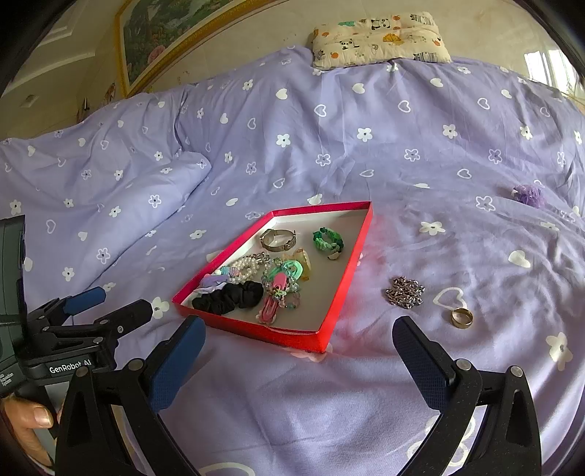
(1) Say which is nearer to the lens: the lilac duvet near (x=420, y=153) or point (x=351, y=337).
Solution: point (x=351, y=337)
